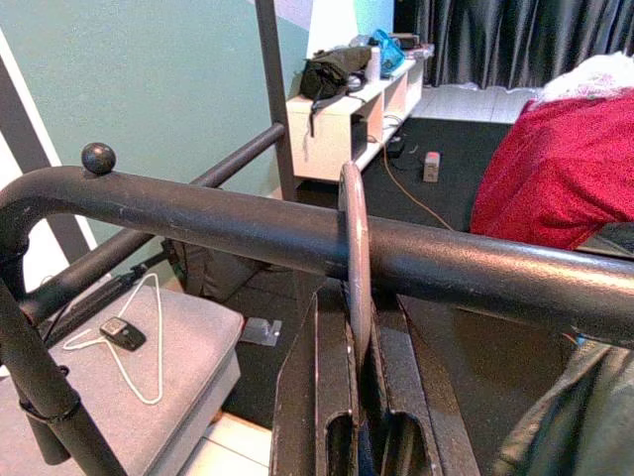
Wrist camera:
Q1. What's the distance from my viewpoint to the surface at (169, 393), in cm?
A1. 72.3 cm

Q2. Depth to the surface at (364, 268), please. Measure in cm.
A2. 7.8 cm

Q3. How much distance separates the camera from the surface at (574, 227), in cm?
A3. 101.5 cm

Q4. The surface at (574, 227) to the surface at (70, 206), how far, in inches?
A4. 45.3 in

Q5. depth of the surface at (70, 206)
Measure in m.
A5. 0.131 m

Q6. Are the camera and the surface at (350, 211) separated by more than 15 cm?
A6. Nope

